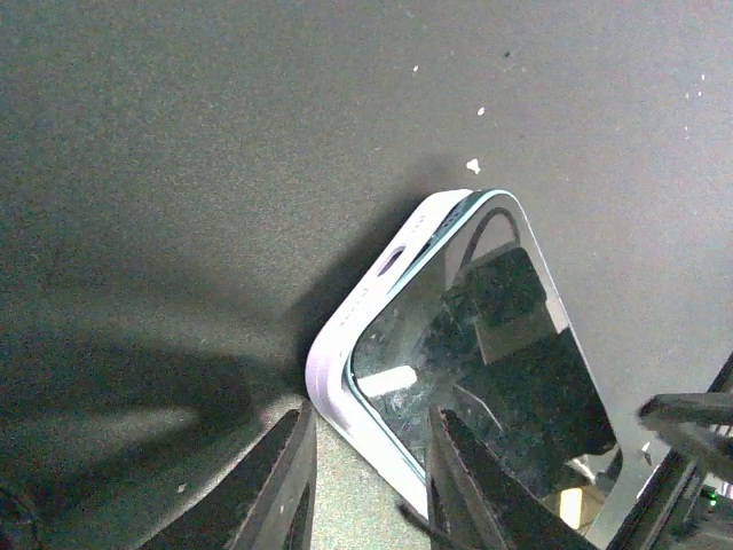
Between the spot at pixel (519,219) and the spot at pixel (561,331), the one lying at greater depth is the spot at pixel (561,331).
Between the spot at pixel (474,101) and the spot at pixel (307,361), the one lying at greater depth is the spot at pixel (474,101).
Between the spot at pixel (616,307) and the spot at pixel (440,92), the one lying at greater depth is the spot at pixel (616,307).
The spot at pixel (54,316) has a depth from the camera of 7.3 cm.
